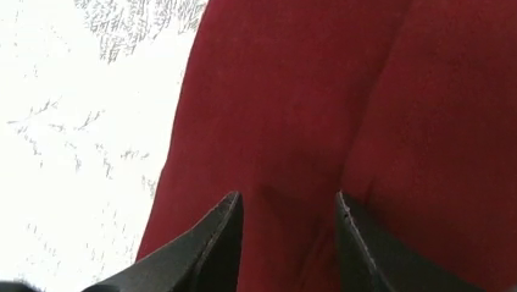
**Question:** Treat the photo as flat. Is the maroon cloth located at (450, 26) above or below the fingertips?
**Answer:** above

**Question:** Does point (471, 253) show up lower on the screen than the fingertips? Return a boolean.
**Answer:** true

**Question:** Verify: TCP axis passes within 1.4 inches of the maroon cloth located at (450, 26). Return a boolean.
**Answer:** false

